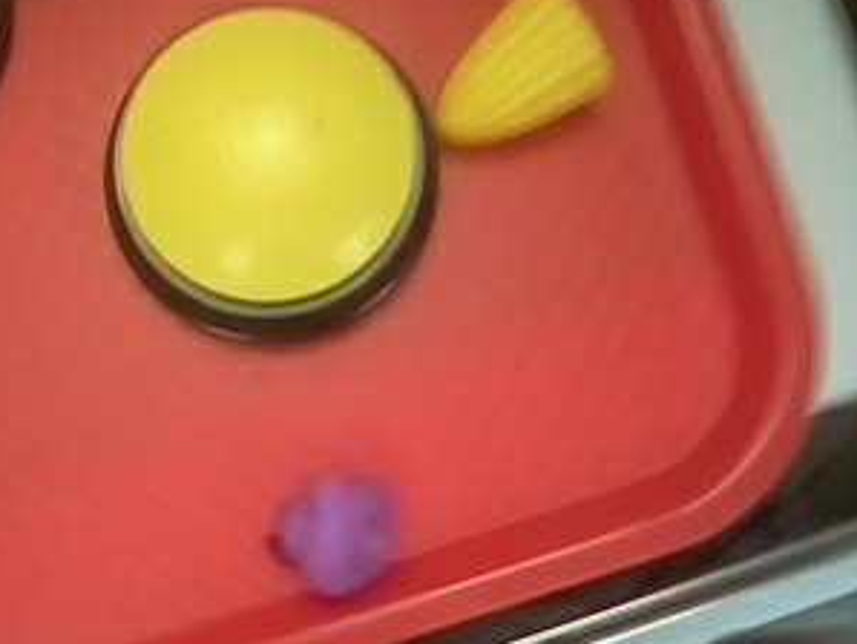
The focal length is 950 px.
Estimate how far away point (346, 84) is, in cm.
23.3
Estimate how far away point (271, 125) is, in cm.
23.1
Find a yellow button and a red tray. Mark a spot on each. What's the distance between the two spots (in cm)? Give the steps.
Yellow button: at (268, 153), depth ≈ 23.2 cm
Red tray: at (12, 567), depth ≈ 26.9 cm
Offset across the image ≈ 12.9 cm
Depth offset = 26.9 - 23.2 = 3.7 cm
Straight-line distance = √(offset across the image² + depth offset²) = √(12.9² + 3.7²) = 13.4 cm
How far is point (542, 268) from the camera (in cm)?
26.0
